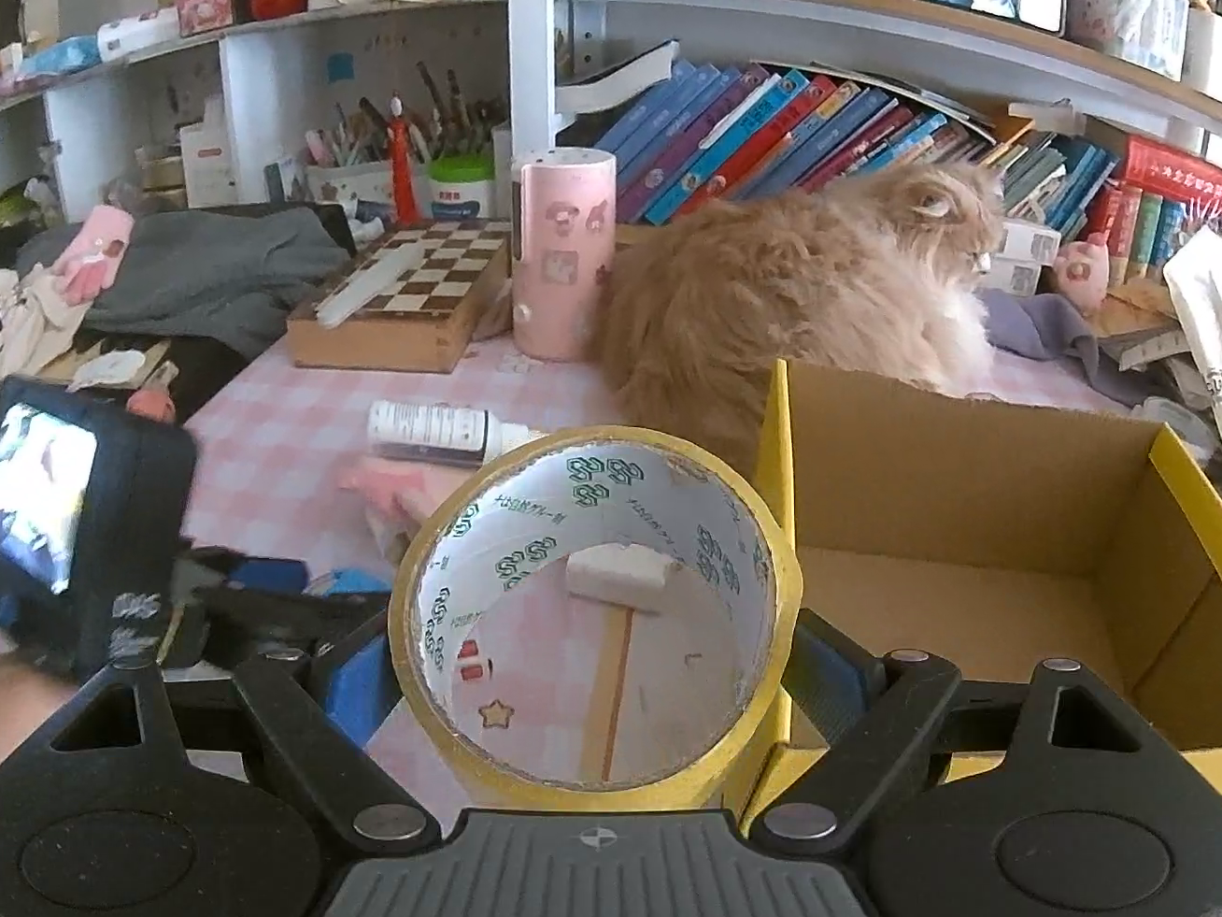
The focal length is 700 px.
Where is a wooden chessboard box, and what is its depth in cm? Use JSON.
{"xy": [401, 305], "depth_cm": 56.2}
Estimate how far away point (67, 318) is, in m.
0.60
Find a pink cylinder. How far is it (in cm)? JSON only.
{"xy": [564, 251], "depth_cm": 52.6}
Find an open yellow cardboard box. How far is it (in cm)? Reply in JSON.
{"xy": [1178, 538], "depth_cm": 26.9}
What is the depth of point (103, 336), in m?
0.59
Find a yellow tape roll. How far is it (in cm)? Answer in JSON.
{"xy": [447, 522], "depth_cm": 13.4}
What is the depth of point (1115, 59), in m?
0.47
